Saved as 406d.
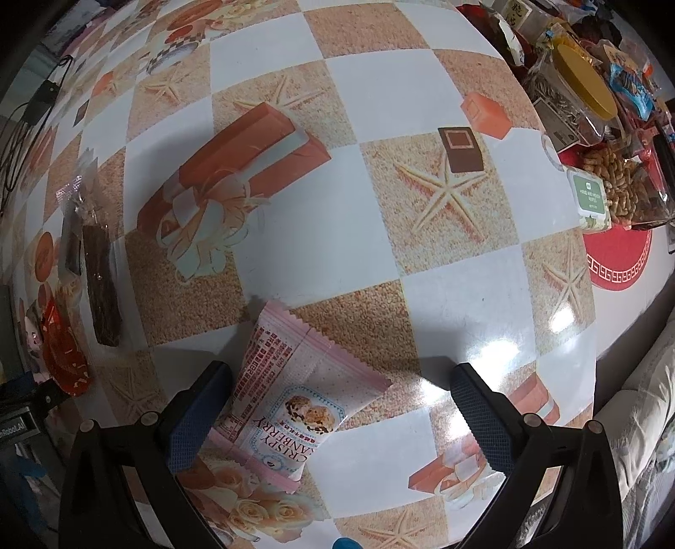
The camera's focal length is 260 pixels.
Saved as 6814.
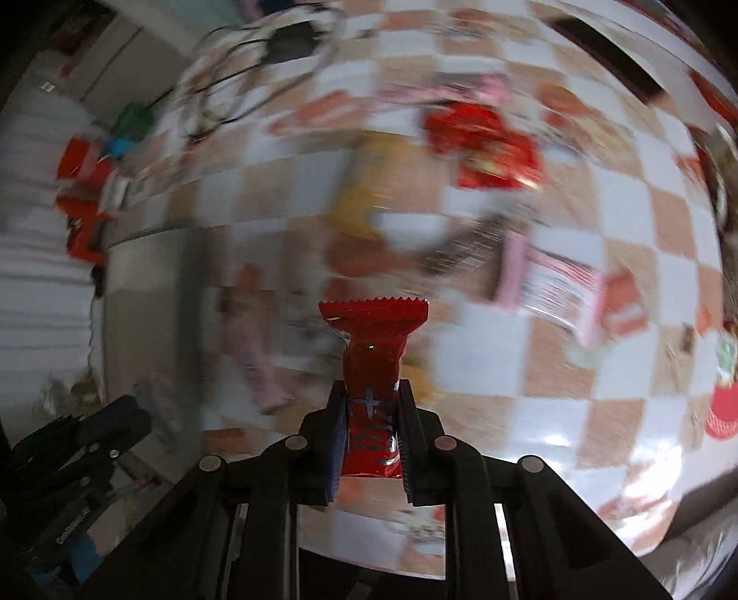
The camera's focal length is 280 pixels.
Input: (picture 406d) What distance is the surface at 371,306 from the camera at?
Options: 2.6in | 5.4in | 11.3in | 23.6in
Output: 5.4in
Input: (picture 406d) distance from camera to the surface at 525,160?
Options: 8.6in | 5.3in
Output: 5.3in
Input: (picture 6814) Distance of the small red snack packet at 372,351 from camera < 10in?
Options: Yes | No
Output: Yes
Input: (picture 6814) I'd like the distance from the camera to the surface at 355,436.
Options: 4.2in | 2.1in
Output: 4.2in
